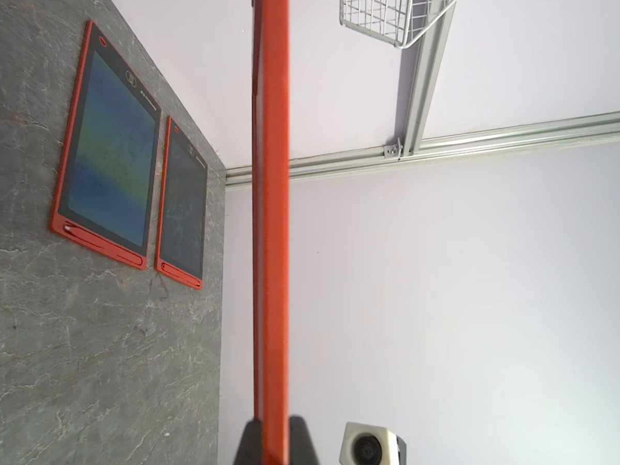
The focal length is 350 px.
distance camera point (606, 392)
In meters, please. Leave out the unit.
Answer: 0.64
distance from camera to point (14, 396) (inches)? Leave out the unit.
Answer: 9
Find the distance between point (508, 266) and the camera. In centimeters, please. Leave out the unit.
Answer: 71
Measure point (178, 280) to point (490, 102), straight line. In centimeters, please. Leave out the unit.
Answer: 61
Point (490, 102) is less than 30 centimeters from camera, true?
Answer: No.
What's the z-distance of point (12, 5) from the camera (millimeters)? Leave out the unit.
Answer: 256
